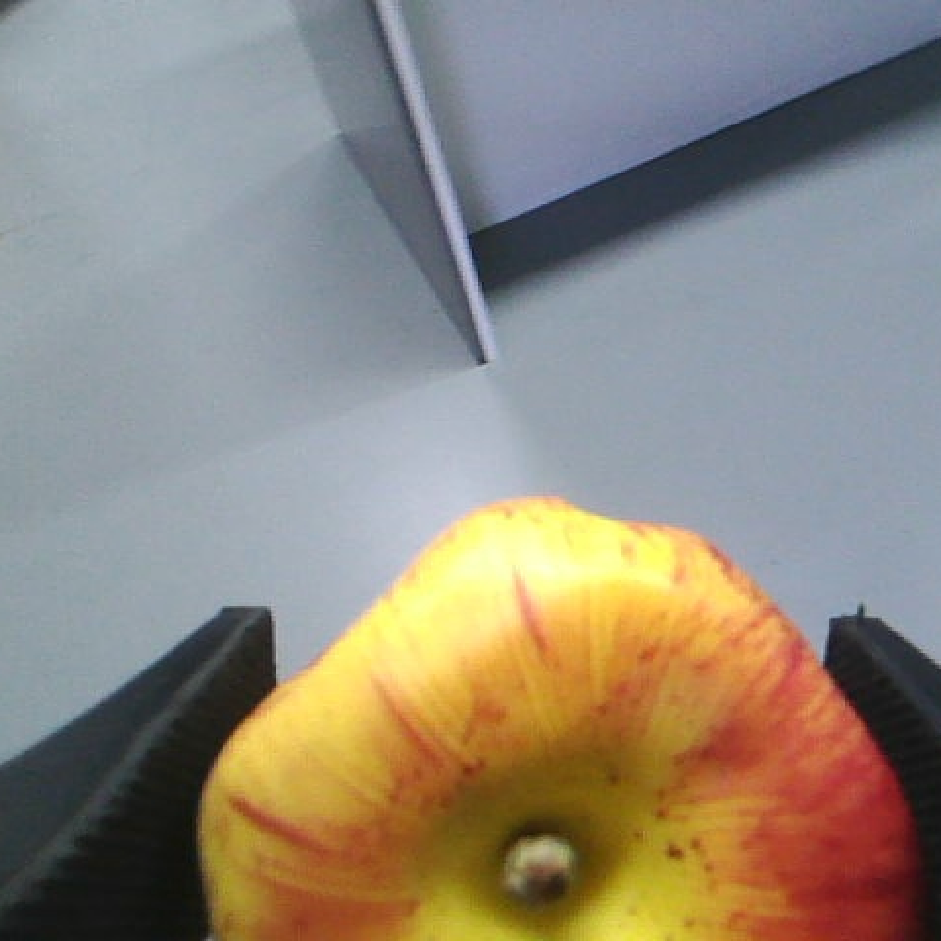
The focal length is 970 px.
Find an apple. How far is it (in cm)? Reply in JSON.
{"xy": [573, 736], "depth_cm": 8.6}
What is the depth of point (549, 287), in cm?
164.2
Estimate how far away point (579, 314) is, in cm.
159.1
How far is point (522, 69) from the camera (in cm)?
161.4
